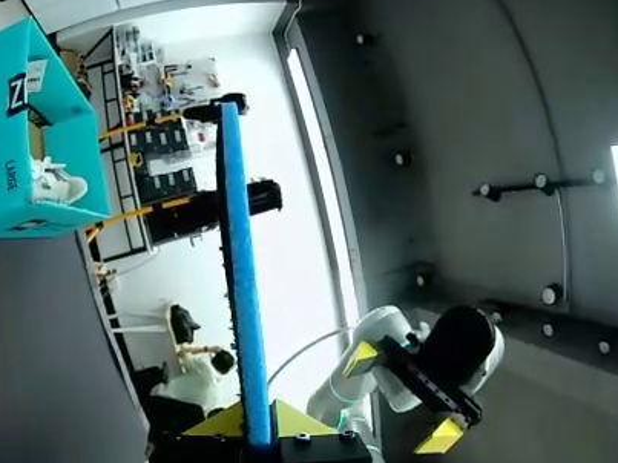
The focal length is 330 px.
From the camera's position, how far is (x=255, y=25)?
3209 millimetres

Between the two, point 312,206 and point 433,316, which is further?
point 312,206

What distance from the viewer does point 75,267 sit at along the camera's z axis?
0.686m

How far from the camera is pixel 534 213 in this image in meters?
1.922

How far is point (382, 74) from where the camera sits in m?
3.132

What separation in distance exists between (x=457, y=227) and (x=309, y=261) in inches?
62.63

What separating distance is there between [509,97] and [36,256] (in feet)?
8.681

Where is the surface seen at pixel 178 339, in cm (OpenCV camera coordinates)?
(-112.0, 92.4, 252.5)

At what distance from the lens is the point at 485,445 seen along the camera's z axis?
8.074ft

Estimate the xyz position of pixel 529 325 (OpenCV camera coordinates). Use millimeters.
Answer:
(1651, 602, 1903)

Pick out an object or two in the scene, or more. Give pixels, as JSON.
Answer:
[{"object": "insole", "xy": [244, 316]}]

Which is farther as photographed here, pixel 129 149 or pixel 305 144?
pixel 305 144

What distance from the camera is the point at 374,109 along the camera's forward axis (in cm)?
337.3

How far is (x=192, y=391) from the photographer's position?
2093mm

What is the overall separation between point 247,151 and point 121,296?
197.1cm

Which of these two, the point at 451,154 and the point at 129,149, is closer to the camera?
the point at 129,149

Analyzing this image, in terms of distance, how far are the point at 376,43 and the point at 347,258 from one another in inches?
92.51

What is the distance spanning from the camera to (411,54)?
8.711ft
